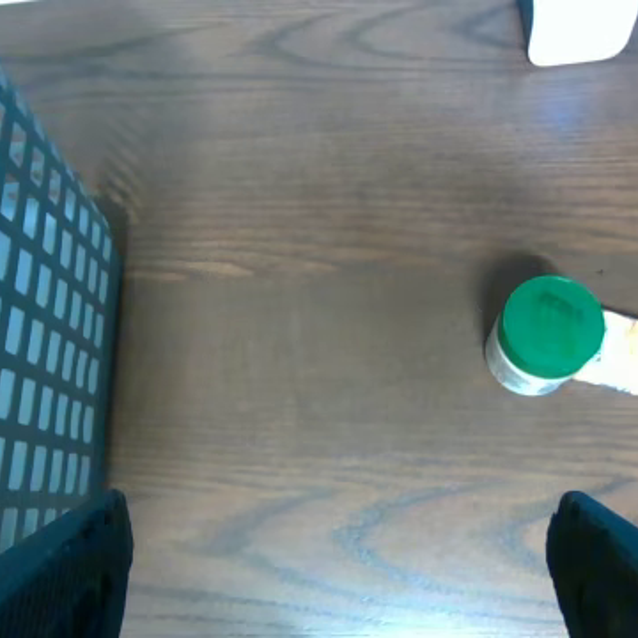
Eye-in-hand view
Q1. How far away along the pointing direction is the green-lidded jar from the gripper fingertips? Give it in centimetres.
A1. Estimated 25.5 cm.

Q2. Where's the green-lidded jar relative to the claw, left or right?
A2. Right, that's it.

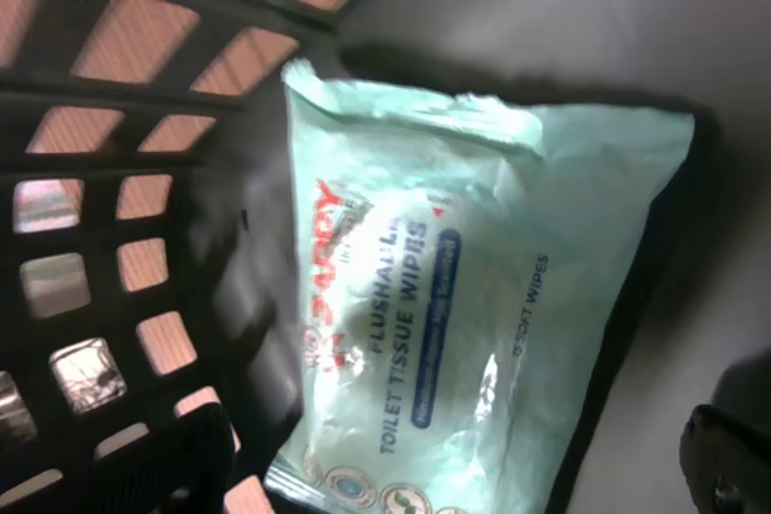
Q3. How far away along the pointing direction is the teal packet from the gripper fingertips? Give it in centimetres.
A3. Estimated 1.6 cm.

